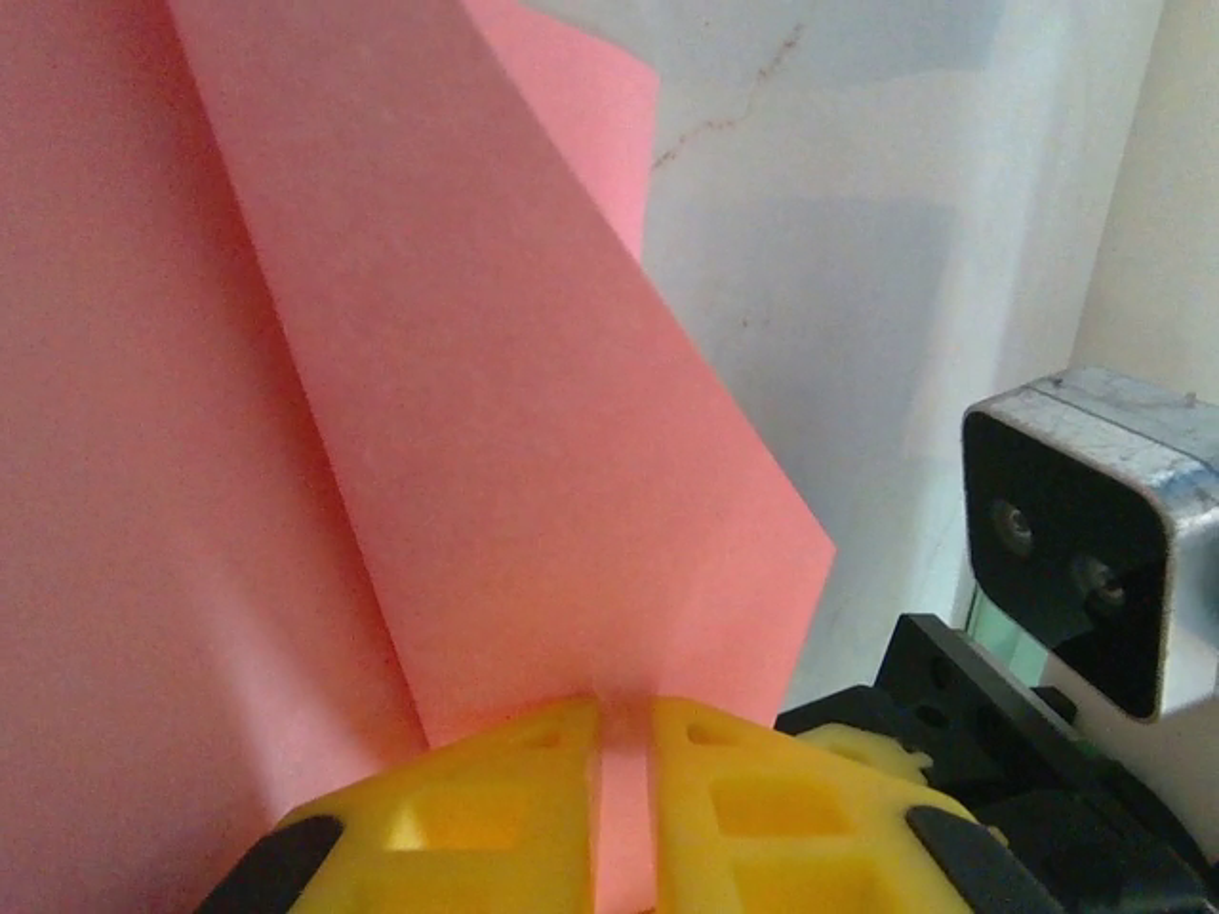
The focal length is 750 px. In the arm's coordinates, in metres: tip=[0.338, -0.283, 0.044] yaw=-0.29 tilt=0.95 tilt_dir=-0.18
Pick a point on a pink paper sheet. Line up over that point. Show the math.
Pink paper sheet: pixel (578, 522)
Where the gripper would land: (569, 708)
Error right in the image ≈ 0.004 m
Error up in the image ≈ 0.025 m
Image right, in the arm's axes = (cos(yaw), sin(yaw)) = (cos(-0.29), sin(-0.29)) = (0.958, -0.286)
Image up, in the arm's axes = (-sin(yaw), cos(yaw)) = (0.286, 0.958)
Move = error right × image right + error up × image up = 0.004 × (0.958, -0.286) + 0.025 × (0.286, 0.958) = (0.011, 0.023) m
New position = tip + move = (0.338, -0.283) + (0.011, 0.023) = (0.349, -0.260) m
Length of the move = √(0.011² + 0.023²) = 0.025 m
Lined up before the move (within 0.02 m)? 0.025 ≥ 0.02, so no
